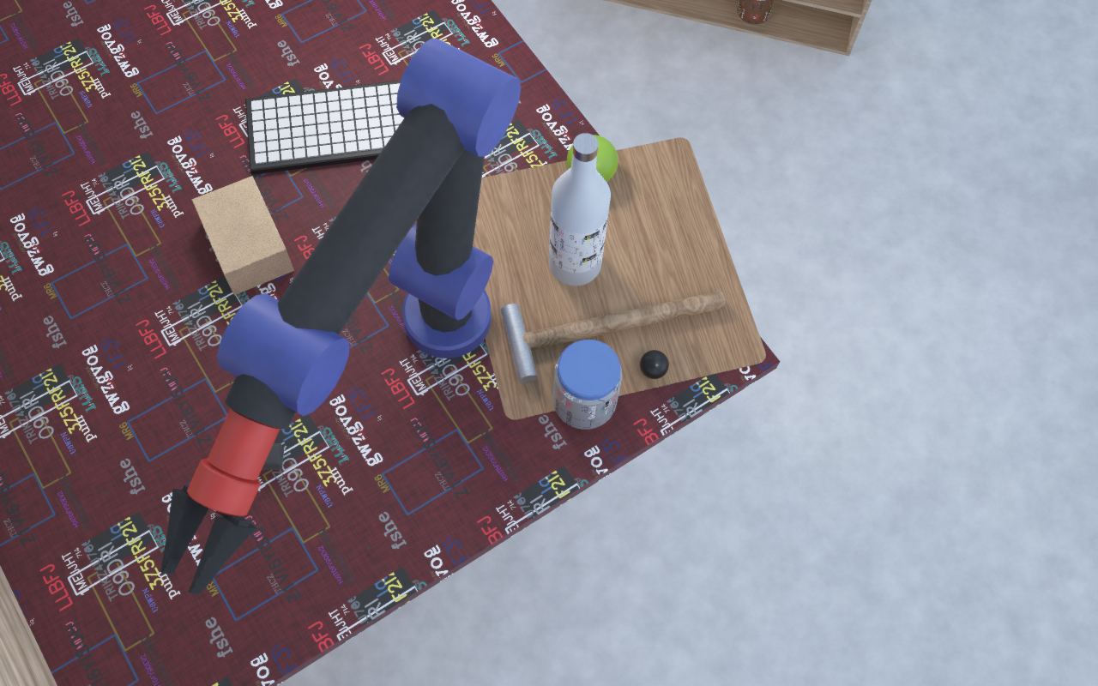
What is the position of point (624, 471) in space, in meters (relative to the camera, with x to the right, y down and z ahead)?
(0.156, 0.264, 2.395)

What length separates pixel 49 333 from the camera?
5.271 feet

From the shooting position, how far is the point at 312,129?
1.73m

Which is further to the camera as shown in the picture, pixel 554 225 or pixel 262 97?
pixel 262 97

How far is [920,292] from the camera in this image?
8.467 feet

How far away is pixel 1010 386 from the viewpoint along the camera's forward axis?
2.49 meters

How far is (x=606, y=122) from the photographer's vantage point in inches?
108.19

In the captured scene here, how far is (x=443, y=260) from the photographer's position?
1.42m

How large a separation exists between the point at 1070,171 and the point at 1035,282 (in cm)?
32.0

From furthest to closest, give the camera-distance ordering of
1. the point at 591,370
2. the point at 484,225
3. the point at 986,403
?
the point at 986,403 > the point at 484,225 > the point at 591,370

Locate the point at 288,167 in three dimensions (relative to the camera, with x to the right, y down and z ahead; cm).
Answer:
(-38.4, -25.9, 171.5)

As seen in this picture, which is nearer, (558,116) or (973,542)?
(558,116)

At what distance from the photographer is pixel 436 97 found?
1.21 meters

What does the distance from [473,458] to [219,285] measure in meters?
0.45

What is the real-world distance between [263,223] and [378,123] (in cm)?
25.0

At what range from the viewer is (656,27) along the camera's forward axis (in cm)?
286.6

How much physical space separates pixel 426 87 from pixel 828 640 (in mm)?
1505
